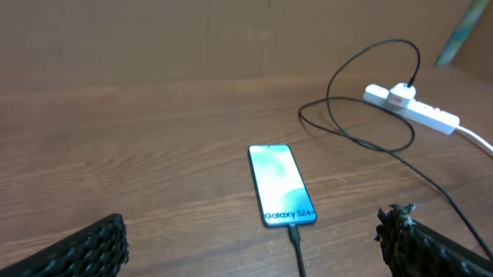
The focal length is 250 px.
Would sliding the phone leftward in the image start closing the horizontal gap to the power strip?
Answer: no
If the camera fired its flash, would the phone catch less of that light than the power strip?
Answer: no
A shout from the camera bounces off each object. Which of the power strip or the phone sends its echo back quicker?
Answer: the phone
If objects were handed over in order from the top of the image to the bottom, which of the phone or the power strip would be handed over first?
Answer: the power strip
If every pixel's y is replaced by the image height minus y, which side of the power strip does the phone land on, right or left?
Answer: left
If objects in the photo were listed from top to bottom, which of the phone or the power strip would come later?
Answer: the phone
